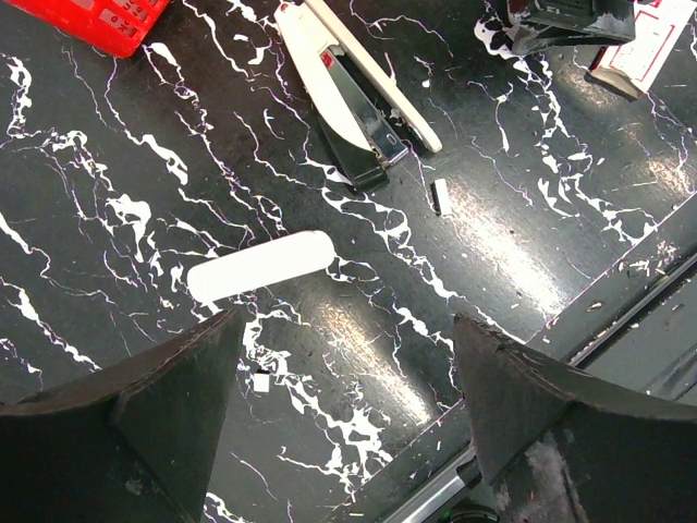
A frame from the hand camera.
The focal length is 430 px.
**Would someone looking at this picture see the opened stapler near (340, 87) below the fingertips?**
no

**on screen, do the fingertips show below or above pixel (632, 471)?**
above

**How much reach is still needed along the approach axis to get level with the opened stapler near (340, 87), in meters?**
0.211

